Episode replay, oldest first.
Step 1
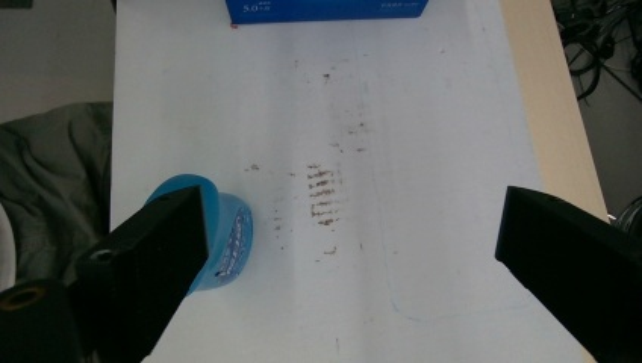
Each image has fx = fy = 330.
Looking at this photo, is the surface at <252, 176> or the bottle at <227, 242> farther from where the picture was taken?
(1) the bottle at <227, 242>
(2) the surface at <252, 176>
2

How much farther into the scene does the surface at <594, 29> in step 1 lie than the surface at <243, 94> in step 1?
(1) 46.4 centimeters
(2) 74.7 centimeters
2

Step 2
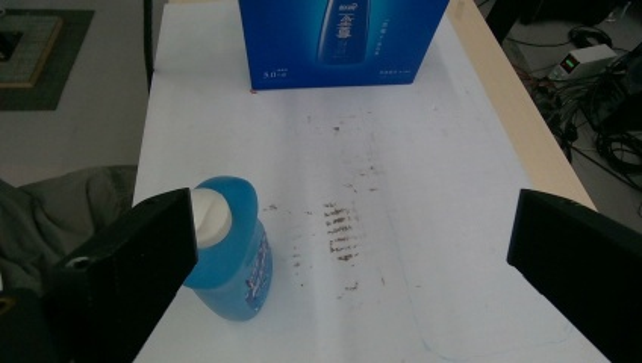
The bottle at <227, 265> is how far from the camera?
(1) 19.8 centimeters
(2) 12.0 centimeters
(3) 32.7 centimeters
1

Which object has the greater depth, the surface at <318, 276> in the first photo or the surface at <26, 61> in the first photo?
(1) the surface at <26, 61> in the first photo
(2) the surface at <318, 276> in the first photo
1

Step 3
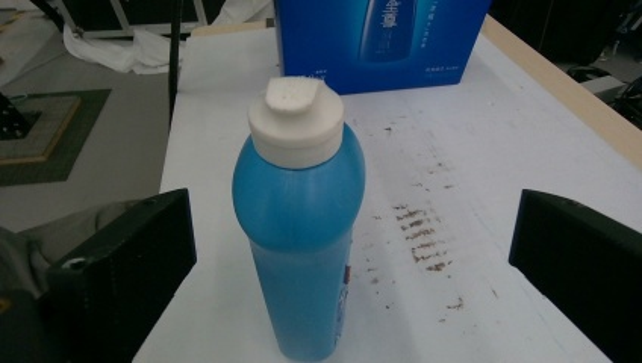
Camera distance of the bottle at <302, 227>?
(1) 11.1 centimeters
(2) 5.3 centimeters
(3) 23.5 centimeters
1

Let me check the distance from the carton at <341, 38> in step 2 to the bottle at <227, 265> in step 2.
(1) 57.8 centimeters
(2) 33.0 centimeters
2

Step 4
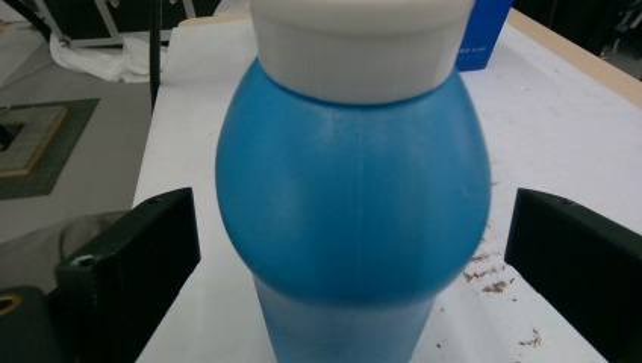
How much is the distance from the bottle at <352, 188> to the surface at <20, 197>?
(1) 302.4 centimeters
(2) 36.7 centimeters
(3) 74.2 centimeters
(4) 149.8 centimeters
4

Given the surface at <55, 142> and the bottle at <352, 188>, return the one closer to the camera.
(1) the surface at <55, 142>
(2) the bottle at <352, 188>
2

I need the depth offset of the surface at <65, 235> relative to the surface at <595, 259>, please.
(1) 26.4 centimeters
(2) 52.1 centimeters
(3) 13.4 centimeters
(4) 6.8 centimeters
1

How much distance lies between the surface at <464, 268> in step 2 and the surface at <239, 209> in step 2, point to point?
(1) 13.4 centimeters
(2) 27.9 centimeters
2

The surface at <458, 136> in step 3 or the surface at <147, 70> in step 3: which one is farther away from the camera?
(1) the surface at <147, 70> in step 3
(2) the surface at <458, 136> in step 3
1

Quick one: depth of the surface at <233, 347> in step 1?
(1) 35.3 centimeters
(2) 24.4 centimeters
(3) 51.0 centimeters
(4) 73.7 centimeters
1

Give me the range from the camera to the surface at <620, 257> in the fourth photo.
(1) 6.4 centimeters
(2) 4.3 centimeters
1

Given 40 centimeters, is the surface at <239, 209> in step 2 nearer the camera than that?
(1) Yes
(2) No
1

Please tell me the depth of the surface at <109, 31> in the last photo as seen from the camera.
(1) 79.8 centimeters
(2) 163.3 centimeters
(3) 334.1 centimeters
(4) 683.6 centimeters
2

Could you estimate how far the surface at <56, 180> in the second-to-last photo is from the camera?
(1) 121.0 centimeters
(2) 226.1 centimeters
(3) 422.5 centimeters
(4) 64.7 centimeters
1

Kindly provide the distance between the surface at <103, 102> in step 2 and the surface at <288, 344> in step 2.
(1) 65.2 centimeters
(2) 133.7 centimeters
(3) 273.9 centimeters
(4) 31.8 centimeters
2

